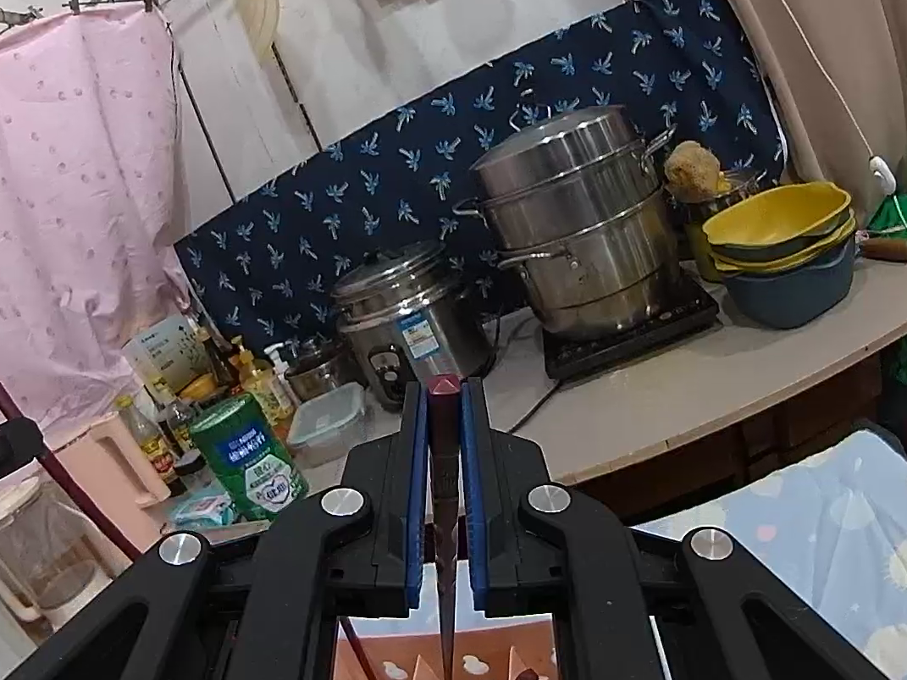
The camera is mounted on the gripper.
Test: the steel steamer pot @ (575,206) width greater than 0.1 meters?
yep

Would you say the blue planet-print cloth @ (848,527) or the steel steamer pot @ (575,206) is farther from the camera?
the steel steamer pot

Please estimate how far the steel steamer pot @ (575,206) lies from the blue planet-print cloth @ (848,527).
0.537 meters

